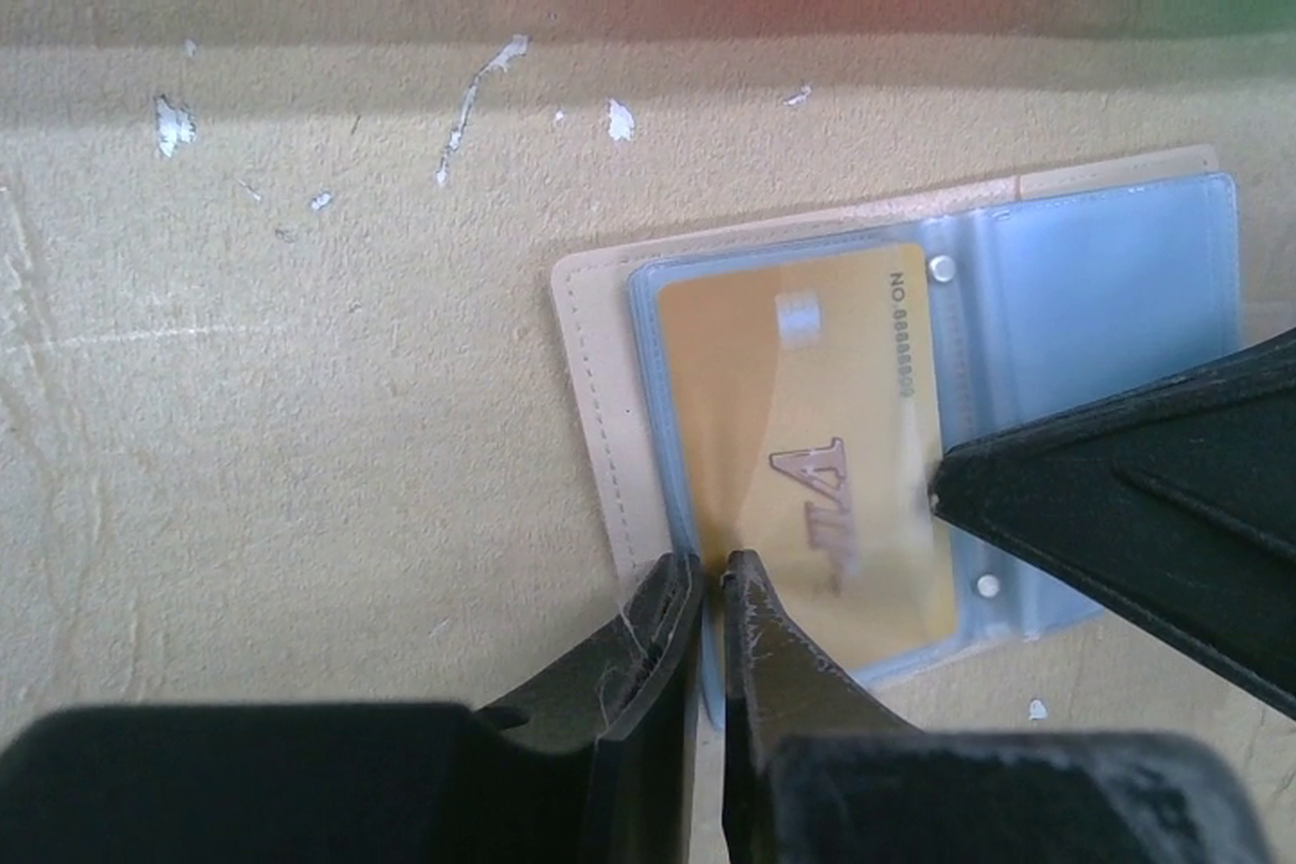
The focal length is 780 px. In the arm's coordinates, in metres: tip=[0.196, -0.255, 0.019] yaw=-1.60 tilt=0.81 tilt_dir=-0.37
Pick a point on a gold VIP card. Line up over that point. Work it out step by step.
Gold VIP card: at (810, 414)
Going straight down, the gripper lands at: (700, 559)
Error right in the image: about 0.020 m
Error up in the image: about 0.029 m
Image right, in the arm's axes = (cos(yaw), sin(yaw)) = (cos(-1.60), sin(-1.60)) = (-0.029, -1.000)
Image up, in the arm's axes = (-sin(yaw), cos(yaw)) = (1.000, -0.029)
Move = error right * image right + error up * image up = 0.020 * (-0.029, -1.000) + 0.029 * (1.000, -0.029) = (0.028, -0.021) m
Goal = tip + move = (0.196, -0.255) + (0.028, -0.021) = (0.224, -0.276) m
Distance to move = sqrt(0.028^2 + (-0.021)^2) = 0.035 m
Already lined up (within 0.02 m)? 0.035 >= 0.02, so no
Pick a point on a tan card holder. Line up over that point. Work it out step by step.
Tan card holder: at (600, 360)
Going straight down, the gripper lands at: (700, 559)
Error right in the image: about -0.020 m
Error up in the image: about 0.039 m
Image right, in the arm's axes = (cos(yaw), sin(yaw)) = (cos(-1.60), sin(-1.60)) = (-0.029, -1.000)
Image up, in the arm's axes = (-sin(yaw), cos(yaw)) = (1.000, -0.029)
Move = error right * image right + error up * image up = -0.020 * (-0.029, -1.000) + 0.039 * (1.000, -0.029) = (0.040, 0.019) m
Goal = tip + move = (0.196, -0.255) + (0.040, 0.019) = (0.236, -0.236) m
Distance to move = sqrt(0.040^2 + 0.019^2) = 0.044 m
Already lined up (within 0.02 m)? 0.044 >= 0.02, so no
